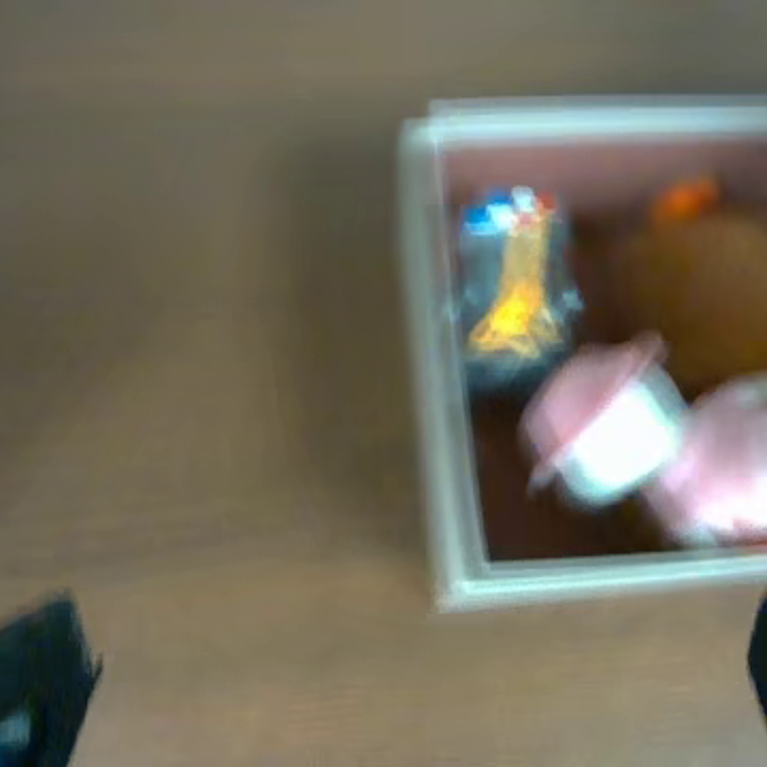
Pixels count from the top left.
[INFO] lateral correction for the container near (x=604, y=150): right
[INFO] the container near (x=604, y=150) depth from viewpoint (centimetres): 30.9
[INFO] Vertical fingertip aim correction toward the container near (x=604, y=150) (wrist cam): up
